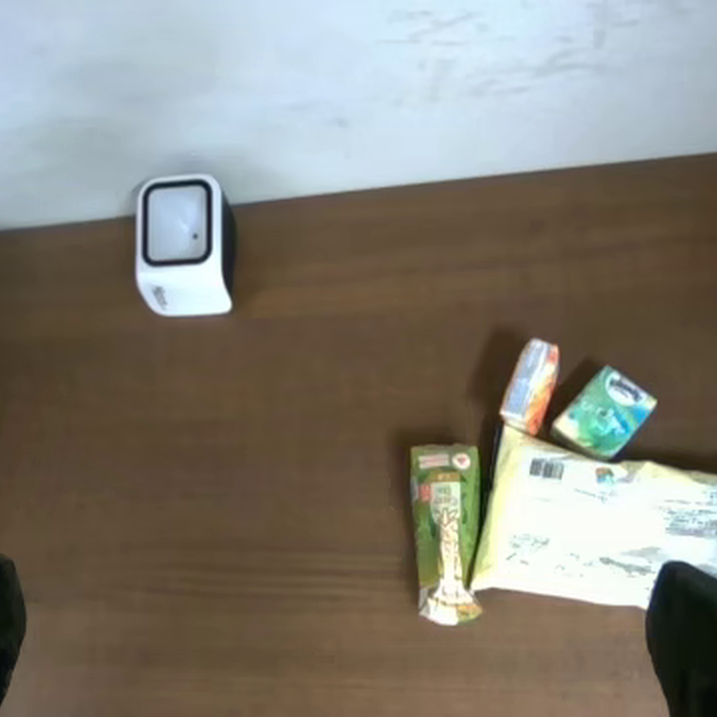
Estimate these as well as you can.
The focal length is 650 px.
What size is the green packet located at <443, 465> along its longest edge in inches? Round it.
Approx. 5 inches
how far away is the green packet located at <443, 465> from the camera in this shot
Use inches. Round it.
Approx. 21 inches
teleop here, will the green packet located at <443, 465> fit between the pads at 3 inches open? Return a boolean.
True
